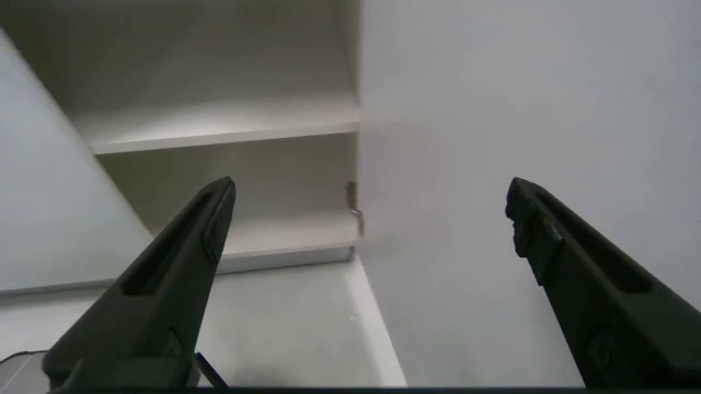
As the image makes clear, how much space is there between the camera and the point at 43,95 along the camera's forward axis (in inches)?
15.34

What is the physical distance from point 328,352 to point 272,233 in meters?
0.25

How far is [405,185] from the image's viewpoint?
36.3 centimetres

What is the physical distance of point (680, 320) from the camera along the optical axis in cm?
6.8

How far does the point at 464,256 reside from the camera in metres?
0.27

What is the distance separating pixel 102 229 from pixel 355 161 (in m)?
0.42

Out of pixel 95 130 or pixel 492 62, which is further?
pixel 95 130

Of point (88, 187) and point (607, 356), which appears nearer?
point (607, 356)

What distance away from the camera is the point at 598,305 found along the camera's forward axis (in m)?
0.08

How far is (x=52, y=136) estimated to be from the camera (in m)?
0.43

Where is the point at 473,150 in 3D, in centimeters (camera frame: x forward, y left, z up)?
(22.6, -8.2, 3.0)

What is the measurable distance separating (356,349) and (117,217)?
18.36 inches

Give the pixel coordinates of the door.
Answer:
(526, 130)

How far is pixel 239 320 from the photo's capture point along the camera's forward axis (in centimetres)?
71.7

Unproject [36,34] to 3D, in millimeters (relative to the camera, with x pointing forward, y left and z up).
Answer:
(640, 551, 293)

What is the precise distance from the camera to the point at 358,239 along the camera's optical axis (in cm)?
65.7

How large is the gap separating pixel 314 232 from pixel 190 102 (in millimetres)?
315
